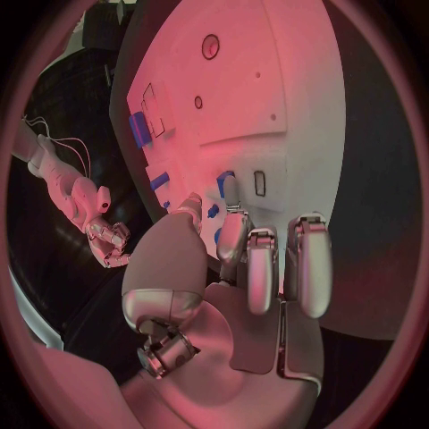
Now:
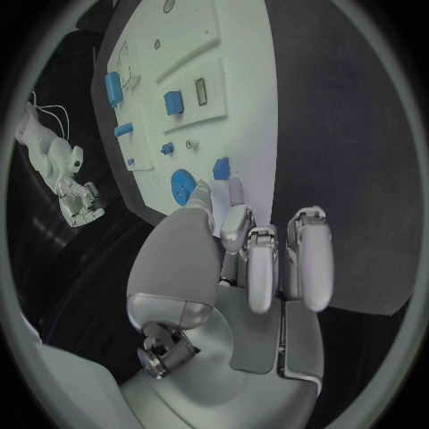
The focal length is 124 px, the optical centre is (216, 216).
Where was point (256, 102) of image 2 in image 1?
[313, 207]
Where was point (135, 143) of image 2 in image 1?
[172, 191]
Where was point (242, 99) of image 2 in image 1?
[301, 201]
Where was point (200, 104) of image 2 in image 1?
[257, 193]
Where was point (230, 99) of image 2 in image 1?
[289, 197]
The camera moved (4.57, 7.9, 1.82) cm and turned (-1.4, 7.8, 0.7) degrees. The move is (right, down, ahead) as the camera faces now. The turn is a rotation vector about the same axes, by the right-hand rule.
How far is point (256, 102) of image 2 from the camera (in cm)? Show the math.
Match in image 1: (313, 207)
Lens distortion: too large to triangulate
Estimated depth ≈ 9.8 cm
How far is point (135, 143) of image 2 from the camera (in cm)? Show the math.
Match in image 1: (172, 191)
Lens distortion: too large to triangulate
Estimated depth ≈ 21.6 cm
